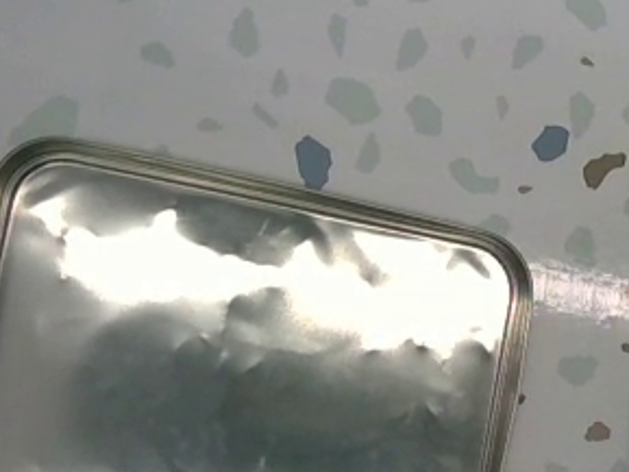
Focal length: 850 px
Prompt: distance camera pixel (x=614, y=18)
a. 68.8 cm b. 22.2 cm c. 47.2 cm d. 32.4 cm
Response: d

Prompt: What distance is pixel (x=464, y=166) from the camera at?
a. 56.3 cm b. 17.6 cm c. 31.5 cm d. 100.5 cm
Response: c

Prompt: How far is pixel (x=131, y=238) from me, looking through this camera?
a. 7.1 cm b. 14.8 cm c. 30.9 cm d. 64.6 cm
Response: c

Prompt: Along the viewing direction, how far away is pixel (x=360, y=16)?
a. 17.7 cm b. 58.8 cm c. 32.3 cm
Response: c

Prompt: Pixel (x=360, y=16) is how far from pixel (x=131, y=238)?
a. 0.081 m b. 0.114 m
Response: b

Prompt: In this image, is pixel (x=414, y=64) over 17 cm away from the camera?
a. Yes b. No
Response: a

